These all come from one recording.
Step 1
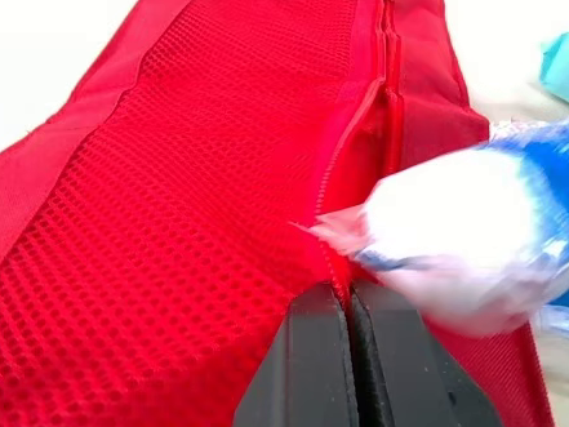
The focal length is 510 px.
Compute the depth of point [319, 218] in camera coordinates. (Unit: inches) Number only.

4.4

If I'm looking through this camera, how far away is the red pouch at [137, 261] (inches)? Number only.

4.9

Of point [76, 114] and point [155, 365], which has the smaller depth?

point [155, 365]

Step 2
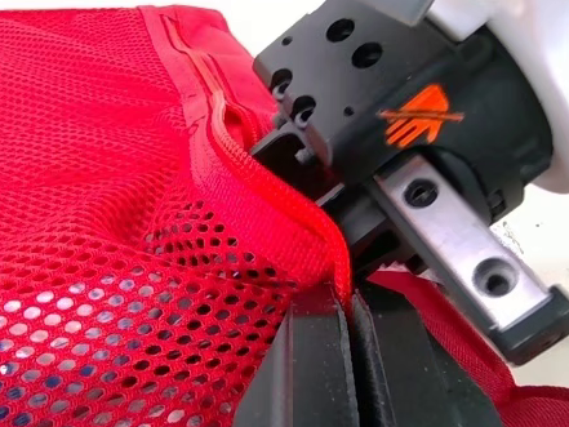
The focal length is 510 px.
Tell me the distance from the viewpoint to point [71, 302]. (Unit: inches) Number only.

4.7

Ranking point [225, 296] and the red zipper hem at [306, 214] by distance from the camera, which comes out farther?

point [225, 296]

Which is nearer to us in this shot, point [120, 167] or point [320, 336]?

point [320, 336]

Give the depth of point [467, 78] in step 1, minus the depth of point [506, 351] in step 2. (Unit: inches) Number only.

7.4

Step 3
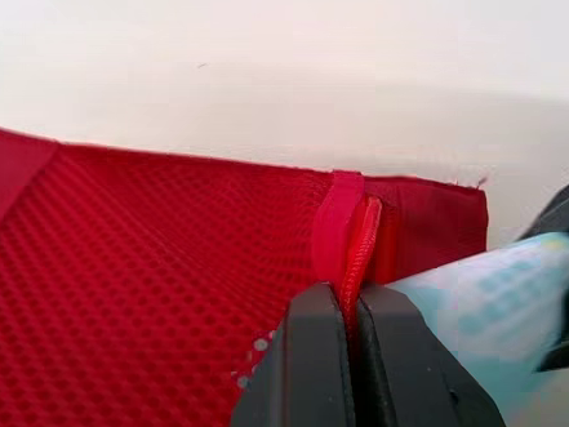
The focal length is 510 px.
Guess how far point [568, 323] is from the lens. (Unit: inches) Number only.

4.2

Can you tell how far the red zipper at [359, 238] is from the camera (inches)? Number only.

4.2

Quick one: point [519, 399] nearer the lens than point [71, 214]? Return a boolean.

true

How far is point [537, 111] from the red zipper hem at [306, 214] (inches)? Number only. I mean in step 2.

1.7

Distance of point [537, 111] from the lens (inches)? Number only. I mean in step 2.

3.4

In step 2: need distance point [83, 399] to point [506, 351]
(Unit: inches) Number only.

3.2

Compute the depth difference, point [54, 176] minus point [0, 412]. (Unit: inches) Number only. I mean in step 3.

2.2

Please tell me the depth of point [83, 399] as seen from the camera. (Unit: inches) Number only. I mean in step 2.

4.0

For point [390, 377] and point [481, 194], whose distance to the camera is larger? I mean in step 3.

point [481, 194]

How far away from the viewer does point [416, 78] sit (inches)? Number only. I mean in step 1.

8.1

